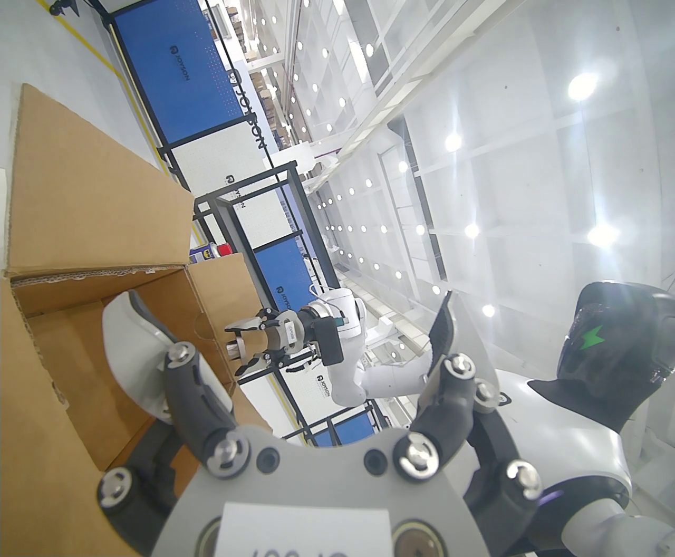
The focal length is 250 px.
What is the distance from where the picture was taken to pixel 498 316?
533.6 cm

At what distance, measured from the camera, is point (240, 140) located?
2739mm

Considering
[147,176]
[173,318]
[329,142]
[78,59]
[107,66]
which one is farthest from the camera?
[329,142]

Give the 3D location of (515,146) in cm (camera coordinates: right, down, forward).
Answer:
(324.4, -228.6, 404.4)

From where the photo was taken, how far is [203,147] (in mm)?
2687

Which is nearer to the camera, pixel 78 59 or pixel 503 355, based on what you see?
pixel 78 59

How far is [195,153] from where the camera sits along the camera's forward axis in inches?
105.74

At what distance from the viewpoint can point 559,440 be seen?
347 millimetres

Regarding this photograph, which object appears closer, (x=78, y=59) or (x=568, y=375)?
(x=568, y=375)

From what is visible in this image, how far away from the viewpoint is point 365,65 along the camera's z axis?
5.70 metres

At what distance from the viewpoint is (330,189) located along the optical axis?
8.83 m

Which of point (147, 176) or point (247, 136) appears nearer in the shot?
point (147, 176)

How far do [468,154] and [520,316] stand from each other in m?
3.37

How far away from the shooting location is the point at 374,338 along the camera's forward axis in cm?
732.8

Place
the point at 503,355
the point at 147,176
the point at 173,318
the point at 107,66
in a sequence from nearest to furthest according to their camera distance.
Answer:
the point at 147,176
the point at 173,318
the point at 107,66
the point at 503,355

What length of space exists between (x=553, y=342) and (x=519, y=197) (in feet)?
8.89

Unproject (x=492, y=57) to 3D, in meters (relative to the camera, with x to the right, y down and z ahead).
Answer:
(2.684, -3.565, 3.672)

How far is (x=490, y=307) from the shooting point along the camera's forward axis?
17.825 ft

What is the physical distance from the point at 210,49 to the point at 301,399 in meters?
4.13

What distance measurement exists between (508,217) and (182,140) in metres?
5.36

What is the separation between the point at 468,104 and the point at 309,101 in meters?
5.64

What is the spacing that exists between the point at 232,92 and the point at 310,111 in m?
6.89

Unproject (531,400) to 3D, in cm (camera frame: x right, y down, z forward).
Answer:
(35.7, 20.1, 41.0)
